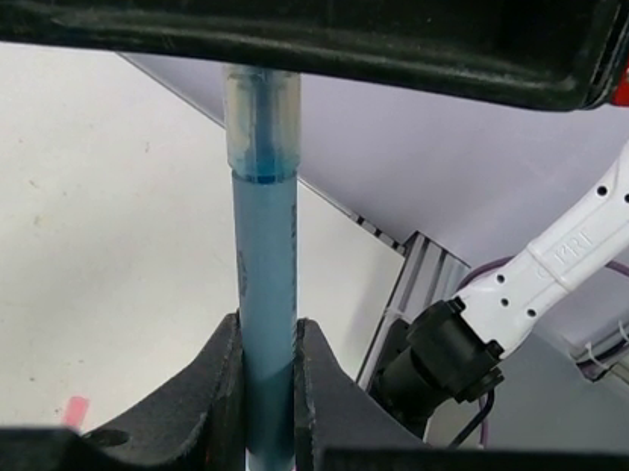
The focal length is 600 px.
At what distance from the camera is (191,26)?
71 millimetres

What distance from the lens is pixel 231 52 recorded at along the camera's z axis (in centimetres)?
7.3

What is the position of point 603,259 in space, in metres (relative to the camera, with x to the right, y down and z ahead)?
(0.213, 0.018, 0.439)

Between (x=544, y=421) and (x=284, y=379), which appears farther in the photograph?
(x=544, y=421)

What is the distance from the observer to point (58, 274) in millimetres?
515

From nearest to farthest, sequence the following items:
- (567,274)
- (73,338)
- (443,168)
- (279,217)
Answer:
(279,217) → (567,274) → (73,338) → (443,168)

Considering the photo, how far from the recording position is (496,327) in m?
0.487

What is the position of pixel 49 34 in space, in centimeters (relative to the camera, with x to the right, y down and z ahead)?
(-2.9, -2.2, 6.6)

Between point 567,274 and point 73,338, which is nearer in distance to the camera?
point 567,274

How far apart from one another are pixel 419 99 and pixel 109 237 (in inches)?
15.98

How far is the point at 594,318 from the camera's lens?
0.813 metres

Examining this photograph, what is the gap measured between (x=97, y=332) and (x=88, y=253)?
87 mm

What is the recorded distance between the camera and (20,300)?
0.480 m

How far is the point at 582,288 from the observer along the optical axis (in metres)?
0.798

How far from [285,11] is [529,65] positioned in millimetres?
34

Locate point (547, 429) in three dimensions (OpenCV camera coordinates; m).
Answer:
(0.278, 0.231, 0.700)

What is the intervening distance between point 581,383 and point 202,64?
2.204ft

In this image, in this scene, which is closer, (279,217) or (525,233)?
(279,217)

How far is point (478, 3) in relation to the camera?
0.081m

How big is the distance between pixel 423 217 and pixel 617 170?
1.339ft

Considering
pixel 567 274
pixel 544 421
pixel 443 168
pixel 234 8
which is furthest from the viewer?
pixel 443 168

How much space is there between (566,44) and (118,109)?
27.39 inches

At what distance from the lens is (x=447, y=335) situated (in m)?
0.507
